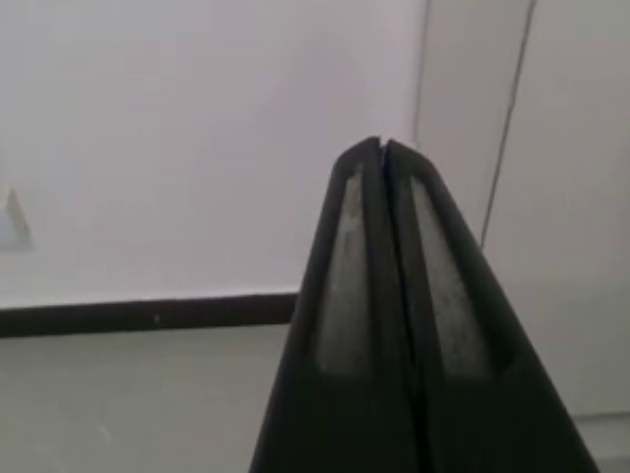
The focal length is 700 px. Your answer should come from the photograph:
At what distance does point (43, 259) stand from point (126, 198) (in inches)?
7.13

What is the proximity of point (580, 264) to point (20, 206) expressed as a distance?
71.0 cm

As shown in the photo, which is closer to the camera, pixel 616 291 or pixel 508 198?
pixel 508 198

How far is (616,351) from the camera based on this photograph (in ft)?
2.550

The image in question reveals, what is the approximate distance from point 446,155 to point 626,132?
0.198 meters

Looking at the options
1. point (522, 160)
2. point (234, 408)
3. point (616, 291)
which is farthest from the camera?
point (234, 408)

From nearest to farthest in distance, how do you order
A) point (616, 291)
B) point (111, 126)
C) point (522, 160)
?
point (522, 160), point (616, 291), point (111, 126)

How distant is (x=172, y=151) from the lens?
0.889 metres

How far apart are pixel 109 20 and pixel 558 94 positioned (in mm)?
495

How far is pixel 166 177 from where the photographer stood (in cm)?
91.8

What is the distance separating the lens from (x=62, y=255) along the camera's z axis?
3.330 feet

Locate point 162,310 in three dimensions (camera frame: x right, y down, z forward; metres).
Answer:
(-0.237, 0.115, 1.098)

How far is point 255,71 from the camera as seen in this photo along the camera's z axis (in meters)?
0.809

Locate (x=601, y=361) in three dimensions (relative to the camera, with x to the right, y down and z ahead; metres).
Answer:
(0.323, 0.141, 0.789)

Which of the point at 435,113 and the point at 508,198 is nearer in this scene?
the point at 508,198

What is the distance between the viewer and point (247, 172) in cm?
92.3

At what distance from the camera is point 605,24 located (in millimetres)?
463

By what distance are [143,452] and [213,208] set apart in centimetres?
36.1

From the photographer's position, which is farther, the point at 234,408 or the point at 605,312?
the point at 234,408

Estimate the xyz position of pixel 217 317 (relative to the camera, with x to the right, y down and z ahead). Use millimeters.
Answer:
(-154, 126, 1115)

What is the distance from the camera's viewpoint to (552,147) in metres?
0.540

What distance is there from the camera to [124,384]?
107.5cm

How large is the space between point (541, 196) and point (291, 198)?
0.441 meters
